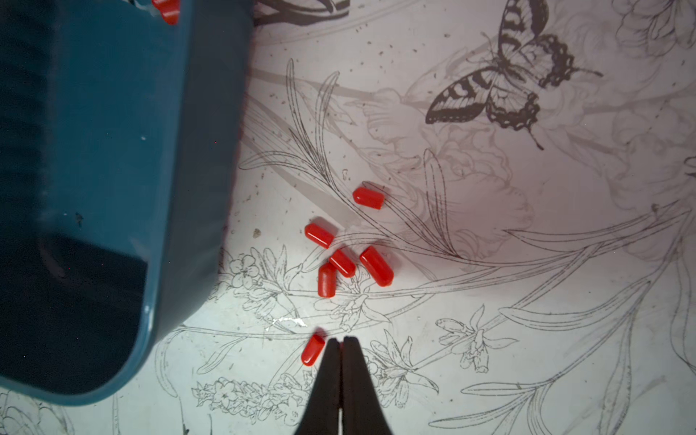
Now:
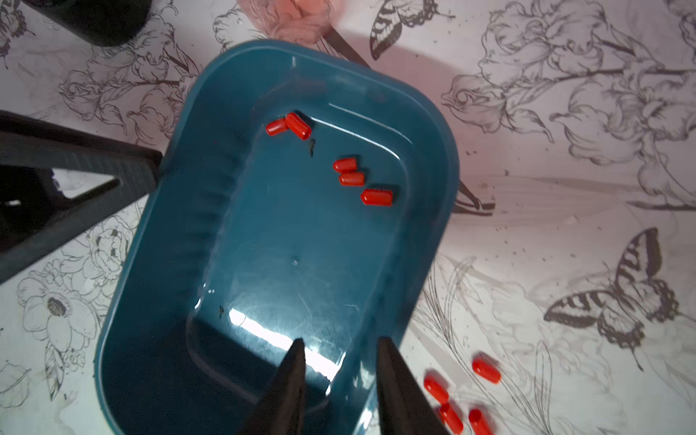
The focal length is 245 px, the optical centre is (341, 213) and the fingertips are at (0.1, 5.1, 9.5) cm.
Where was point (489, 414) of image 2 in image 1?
[385, 249]
